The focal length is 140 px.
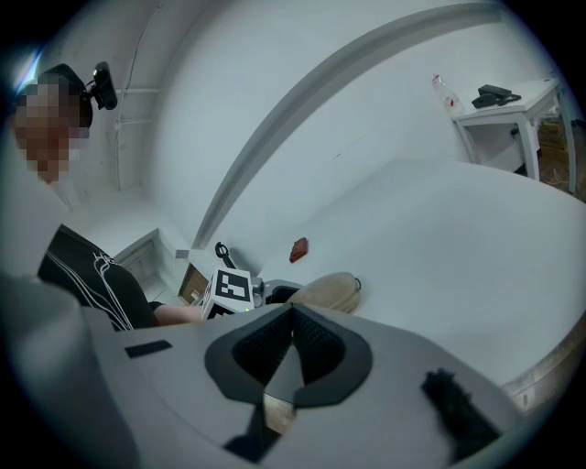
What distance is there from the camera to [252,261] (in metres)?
1.66

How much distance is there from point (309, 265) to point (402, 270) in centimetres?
29.7

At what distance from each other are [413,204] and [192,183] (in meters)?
1.67

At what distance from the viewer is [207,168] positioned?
1042 millimetres

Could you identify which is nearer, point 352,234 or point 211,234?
point 352,234

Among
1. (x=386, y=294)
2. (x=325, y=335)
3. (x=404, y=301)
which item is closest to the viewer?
(x=325, y=335)

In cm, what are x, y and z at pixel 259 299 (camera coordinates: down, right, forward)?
(11.1, -5.8, 21.7)

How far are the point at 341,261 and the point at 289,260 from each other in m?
0.27

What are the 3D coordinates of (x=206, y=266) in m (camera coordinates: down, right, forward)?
(0.512, -1.355, 1.914)

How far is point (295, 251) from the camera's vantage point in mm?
574

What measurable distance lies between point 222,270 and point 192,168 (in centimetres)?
142.2

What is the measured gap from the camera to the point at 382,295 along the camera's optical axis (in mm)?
183

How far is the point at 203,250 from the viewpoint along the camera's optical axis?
1.96 metres

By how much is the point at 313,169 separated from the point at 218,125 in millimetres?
821

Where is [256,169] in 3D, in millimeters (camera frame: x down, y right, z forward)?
(-527, -303, 1056)

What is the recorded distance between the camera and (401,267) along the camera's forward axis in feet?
0.64

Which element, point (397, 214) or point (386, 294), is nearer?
point (386, 294)

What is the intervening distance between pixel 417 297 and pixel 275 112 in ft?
3.50

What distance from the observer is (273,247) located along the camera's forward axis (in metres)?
1.43

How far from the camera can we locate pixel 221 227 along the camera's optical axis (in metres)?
1.54

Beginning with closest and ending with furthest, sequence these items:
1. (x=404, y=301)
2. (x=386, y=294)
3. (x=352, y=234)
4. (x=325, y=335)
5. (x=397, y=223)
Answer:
(x=325, y=335), (x=404, y=301), (x=386, y=294), (x=397, y=223), (x=352, y=234)

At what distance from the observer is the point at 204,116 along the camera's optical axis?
0.81 metres

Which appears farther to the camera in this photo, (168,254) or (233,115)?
(168,254)
